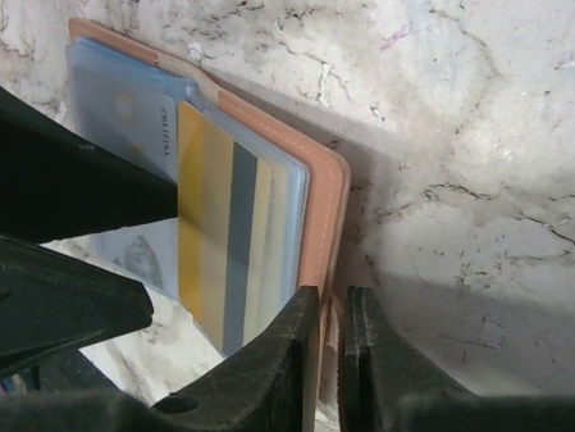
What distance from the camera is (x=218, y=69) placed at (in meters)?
0.185

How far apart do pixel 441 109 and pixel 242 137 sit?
0.063m

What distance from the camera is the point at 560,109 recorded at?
107mm

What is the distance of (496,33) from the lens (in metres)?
0.113

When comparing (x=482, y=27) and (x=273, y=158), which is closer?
(x=482, y=27)

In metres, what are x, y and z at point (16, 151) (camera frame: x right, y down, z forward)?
(-0.091, -0.022, 0.202)

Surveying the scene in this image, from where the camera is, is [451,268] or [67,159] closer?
[451,268]

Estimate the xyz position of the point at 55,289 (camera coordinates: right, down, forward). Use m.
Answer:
(-0.060, 0.019, 0.154)

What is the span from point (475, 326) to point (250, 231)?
0.244 feet

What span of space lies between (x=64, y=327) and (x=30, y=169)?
70 millimetres

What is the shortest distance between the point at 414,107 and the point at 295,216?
0.148 ft

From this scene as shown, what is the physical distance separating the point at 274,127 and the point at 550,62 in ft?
0.254

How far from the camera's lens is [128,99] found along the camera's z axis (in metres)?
0.206

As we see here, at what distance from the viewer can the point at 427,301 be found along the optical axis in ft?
0.485

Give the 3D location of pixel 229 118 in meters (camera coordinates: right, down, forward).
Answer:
(-0.017, -0.030, 0.174)

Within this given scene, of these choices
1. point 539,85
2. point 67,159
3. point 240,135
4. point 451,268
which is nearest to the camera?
point 539,85

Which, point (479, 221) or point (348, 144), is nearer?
point (479, 221)

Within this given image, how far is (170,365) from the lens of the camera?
284 mm

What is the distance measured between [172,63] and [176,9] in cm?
1.8

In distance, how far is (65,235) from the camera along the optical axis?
21.9cm

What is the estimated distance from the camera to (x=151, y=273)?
0.779 feet

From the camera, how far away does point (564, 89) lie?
4.14 inches

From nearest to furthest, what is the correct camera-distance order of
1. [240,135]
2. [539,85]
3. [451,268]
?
[539,85], [451,268], [240,135]
